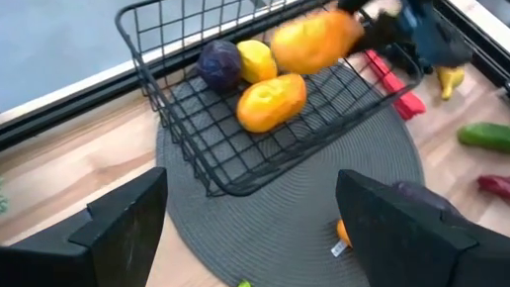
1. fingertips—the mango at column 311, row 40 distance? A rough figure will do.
0.24 m.
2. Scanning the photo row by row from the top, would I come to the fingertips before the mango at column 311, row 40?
No.
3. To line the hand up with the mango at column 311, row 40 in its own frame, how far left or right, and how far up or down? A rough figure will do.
0.07 m to the right and 0.03 m up.
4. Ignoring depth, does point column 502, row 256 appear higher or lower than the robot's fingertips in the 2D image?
Lower.
